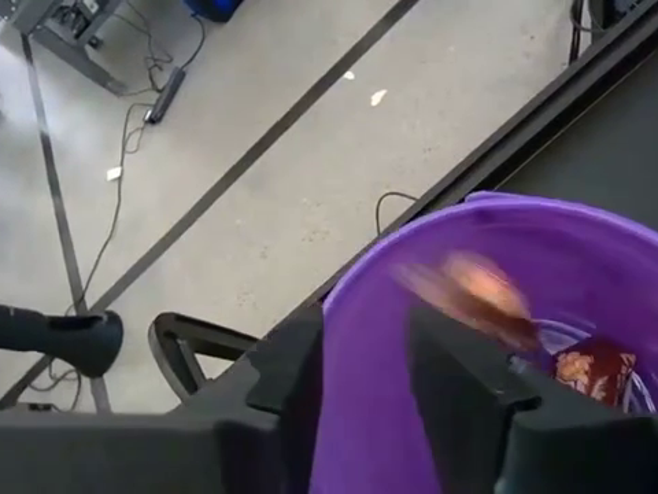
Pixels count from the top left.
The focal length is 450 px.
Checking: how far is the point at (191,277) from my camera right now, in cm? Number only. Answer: 161.5
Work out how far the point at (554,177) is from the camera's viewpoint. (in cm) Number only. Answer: 25.9
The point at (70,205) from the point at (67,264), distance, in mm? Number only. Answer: 342
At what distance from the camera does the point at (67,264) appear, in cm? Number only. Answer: 205.0
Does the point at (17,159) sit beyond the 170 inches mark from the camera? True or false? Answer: False.
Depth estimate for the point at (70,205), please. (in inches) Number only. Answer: 87.1
